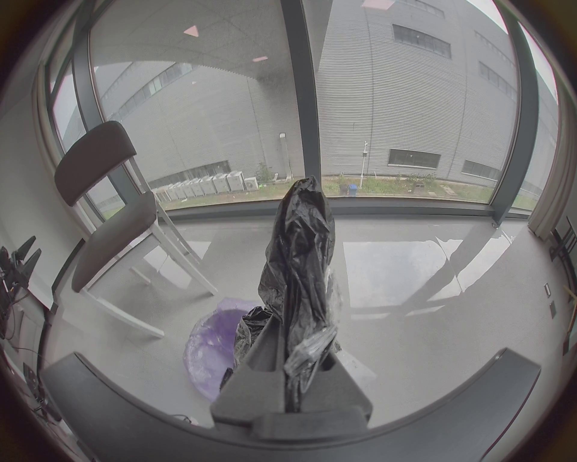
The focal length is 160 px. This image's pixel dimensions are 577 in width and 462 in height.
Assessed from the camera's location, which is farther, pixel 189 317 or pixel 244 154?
pixel 244 154

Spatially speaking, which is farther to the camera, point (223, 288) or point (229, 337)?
point (223, 288)

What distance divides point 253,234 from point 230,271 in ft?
0.798

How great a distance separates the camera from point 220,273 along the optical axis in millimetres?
703

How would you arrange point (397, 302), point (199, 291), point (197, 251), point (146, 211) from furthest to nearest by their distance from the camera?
point (197, 251) > point (199, 291) > point (397, 302) > point (146, 211)

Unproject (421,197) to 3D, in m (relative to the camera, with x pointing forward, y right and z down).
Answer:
(0.723, 0.777, -0.199)

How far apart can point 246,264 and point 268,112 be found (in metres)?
0.698

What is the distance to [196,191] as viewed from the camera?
1.007 meters

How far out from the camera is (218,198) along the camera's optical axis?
0.989 m

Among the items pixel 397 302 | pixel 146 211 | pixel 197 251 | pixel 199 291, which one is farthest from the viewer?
pixel 197 251

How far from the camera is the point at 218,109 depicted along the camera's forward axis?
1.922 ft

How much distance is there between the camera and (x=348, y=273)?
0.614 m

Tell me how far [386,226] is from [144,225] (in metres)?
0.997

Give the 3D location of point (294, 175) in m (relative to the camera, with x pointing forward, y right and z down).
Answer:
(0.786, 0.038, -0.292)

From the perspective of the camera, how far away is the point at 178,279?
695 mm

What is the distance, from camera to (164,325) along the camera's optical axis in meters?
0.523

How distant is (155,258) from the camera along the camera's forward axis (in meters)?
0.818

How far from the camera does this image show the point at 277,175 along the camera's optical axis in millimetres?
807

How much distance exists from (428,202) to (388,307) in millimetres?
688

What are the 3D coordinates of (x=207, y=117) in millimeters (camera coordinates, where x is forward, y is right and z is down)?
(618, -396, -566)

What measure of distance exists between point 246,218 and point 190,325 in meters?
0.658

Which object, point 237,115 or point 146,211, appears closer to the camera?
point 146,211

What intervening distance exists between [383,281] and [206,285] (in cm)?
72.1
